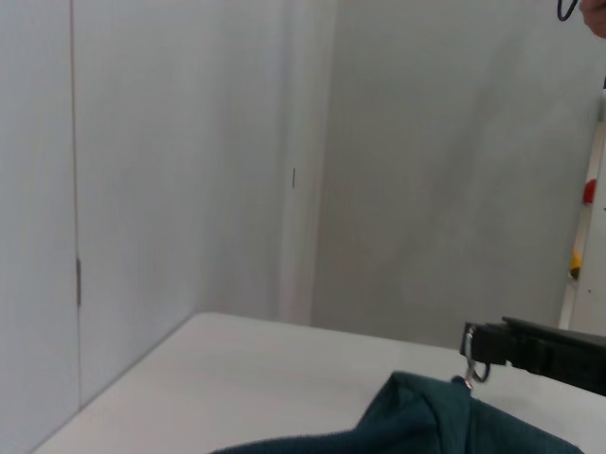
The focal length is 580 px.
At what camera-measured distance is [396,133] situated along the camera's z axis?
1.59 m

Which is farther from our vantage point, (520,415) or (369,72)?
(369,72)

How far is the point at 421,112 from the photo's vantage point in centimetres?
156.8

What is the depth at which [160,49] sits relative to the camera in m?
0.59

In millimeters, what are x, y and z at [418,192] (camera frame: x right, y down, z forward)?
(340, -105, 1617)

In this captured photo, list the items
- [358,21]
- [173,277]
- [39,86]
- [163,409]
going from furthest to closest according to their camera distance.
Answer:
1. [358,21]
2. [173,277]
3. [163,409]
4. [39,86]

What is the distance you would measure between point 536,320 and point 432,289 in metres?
0.31

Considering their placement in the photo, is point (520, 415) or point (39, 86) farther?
point (520, 415)

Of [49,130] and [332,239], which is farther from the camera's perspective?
[332,239]

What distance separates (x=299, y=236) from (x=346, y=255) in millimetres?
327

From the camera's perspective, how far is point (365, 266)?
1.68 m

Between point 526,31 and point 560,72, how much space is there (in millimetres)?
138

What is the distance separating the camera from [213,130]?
75.2cm

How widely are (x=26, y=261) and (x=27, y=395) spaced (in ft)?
0.36

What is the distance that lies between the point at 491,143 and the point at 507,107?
3.97 inches

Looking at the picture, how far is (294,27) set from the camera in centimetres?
107.0

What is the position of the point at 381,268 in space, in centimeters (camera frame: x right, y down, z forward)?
(24.6, 11.2, 167.8)

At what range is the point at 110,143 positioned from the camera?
0.52m

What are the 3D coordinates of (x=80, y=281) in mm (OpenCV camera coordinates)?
(-189, 45, 507)

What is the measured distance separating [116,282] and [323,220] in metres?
1.12

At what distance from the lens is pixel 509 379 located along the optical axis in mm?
676

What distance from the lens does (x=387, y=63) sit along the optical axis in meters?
1.55

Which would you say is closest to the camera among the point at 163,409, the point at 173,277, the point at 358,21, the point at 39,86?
the point at 39,86
